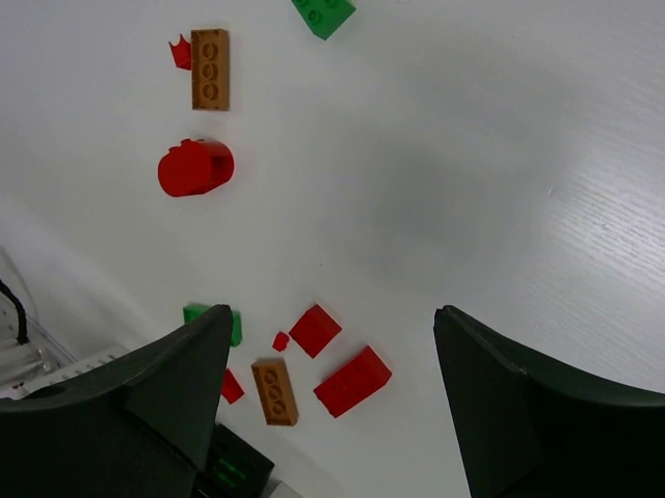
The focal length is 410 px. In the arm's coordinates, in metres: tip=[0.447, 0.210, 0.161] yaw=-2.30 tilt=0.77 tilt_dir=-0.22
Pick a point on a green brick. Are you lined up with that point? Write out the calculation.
Green brick: at (324, 16)
Where the gripper would land if lowered straight down: (433, 239)
Offset right in the image ≈ -0.078 m
Offset up in the image ≈ 0.157 m
Image right, in the arm's axes = (cos(yaw), sin(yaw)) = (cos(-2.30), sin(-2.30)) = (-0.666, -0.746)
Image up, in the arm's axes = (-sin(yaw), cos(yaw)) = (0.746, -0.666)
Move = offset right × image right + offset up × image up = -0.078 × (-0.666, -0.746) + 0.157 × (0.746, -0.666) = (0.169, -0.046) m
Target = tip + move = (0.447, 0.210) + (0.169, -0.046) = (0.616, 0.164) m
Distance to move = √(0.169² + (-0.046)²) = 0.175 m
Lined up (within 0.02 m)? 0.175 ≥ 0.02, so no
